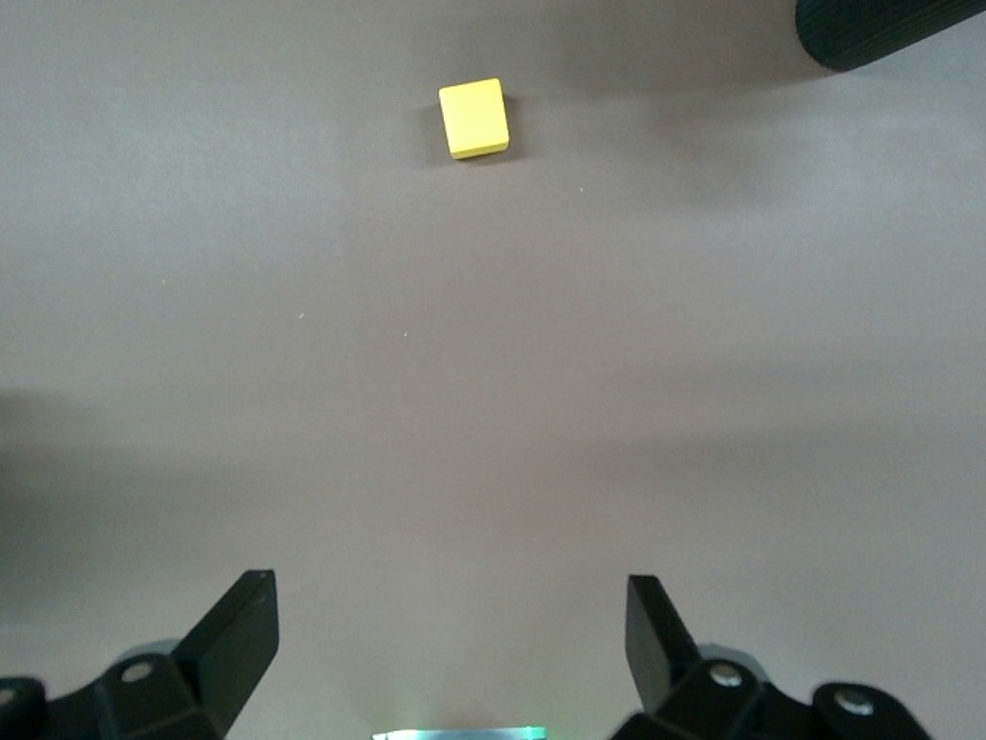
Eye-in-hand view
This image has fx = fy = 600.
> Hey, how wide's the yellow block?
A gripper closing on the yellow block needs an opening of about 5.0 centimeters.
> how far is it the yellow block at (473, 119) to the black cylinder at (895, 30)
Going straight from the yellow block to the black cylinder covers 31.5 centimeters.
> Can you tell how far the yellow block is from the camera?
As far as I can tell, the yellow block is 47.9 centimeters from the camera.
